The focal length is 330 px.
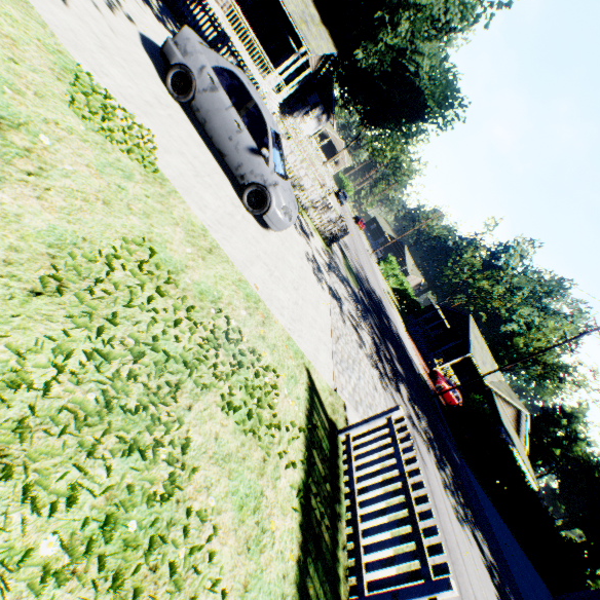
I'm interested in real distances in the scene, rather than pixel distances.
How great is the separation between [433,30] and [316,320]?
2961cm

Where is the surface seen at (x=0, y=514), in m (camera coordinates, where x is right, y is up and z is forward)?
(-1.61, -1.15, 1.71)

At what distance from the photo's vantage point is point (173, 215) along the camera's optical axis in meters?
4.93

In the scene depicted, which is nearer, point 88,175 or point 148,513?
point 148,513

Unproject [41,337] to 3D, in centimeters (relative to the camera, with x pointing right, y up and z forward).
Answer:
(-189, -28, 237)

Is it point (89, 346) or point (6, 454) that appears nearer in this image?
point (6, 454)

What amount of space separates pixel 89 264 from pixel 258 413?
256 centimetres

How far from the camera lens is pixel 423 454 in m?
11.7

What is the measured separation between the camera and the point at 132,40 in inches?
286

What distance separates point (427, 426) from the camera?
1571 cm

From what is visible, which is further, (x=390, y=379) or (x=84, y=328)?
(x=390, y=379)

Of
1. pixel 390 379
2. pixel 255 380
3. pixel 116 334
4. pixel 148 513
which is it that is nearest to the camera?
pixel 148 513

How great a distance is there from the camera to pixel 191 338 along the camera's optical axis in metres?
3.74

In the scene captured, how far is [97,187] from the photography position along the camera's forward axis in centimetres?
375

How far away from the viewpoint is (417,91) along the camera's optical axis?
27.8m

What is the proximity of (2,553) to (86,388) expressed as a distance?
105 centimetres

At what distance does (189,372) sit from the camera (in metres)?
3.51

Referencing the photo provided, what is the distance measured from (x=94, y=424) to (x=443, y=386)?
32.6 meters

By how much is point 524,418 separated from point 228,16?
46.5 m

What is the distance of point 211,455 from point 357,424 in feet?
10.9

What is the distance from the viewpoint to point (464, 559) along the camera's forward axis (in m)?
9.33

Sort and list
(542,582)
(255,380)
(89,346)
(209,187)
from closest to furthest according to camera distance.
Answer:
(89,346), (255,380), (209,187), (542,582)

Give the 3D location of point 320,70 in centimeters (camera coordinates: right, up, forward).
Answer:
(173, 2013, 2926)
